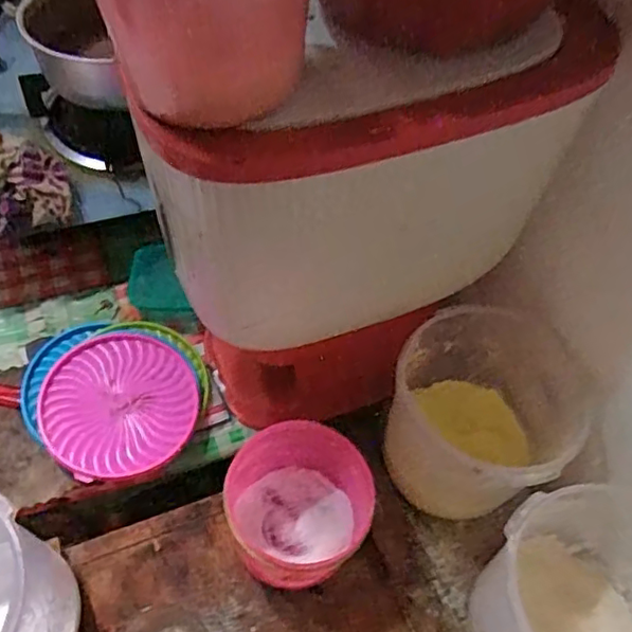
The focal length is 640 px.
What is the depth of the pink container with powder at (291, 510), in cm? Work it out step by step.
Edge pixels: (299, 420), (299, 589)
Physical span ~ 15.1 cm
Span in pixels = 589 - 420 = 169 px
Distance from the camera = focal length * physical span / span in pixels = 640 * 15.1 / 169 = 57.2 cm
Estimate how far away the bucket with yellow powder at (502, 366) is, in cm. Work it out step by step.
Edge pixels: (478, 304), (478, 517)
Physical span ~ 19.6 cm
Span in pixels = 517 - 304 = 213 px
Distance from the camera = focal length * physical span / span in pixels = 640 * 19.6 / 213 = 58.9 cm
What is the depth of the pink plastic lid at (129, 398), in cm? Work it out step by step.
Edge pixels: (36, 407), (200, 407)
Physical span ~ 16.9 cm
Span in pixels = 200 - 36 = 164 px
Distance from the camera = focal length * physical span / span in pixels = 640 * 16.9 / 164 = 66.0 cm
